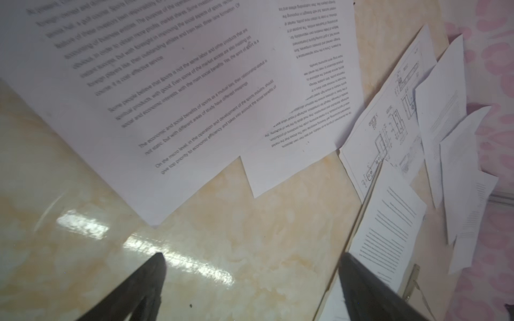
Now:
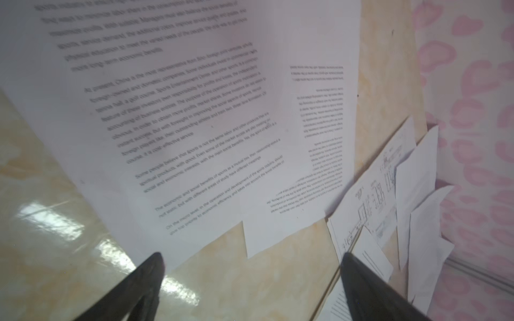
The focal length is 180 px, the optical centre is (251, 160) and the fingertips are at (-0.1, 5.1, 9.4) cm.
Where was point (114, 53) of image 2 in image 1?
out of view
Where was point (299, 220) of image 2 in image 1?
[306, 154]
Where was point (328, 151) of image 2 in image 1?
[328, 73]
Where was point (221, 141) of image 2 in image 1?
[197, 65]
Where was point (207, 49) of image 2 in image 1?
out of view
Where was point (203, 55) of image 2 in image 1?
out of view
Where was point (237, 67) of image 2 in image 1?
out of view
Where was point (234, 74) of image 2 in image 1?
out of view
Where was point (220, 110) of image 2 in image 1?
[189, 28]
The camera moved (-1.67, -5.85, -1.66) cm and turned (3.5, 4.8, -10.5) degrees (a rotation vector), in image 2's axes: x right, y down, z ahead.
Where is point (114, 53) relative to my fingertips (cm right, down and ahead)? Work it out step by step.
Match in image 1: out of view, so can't triangulate
Depth by eye ~ 12.6 cm
Right of the camera ~ -9.6 cm
Down from the camera ~ -7.0 cm
Offset = (right, down, depth) - fingertips = (-9.6, -7.0, 12.6) - (-0.1, 5.1, 9.4) = (-9.5, -12.1, 3.2) cm
Would the fingertips close on that exact spot? no
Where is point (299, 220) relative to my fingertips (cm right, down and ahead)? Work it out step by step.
Match in image 1: (306, 154)
Lens distortion: small, but non-square pixels can throw off triangulation
Depth by eye ~ 24.5 cm
Right of the camera ~ 6.6 cm
Down from the camera ~ 7.7 cm
Offset = (right, down, depth) - fingertips = (6.6, 7.7, 24.5) - (-0.1, 5.1, 9.4) = (6.7, 2.6, 15.1) cm
Would the fingertips close on that exact spot? no
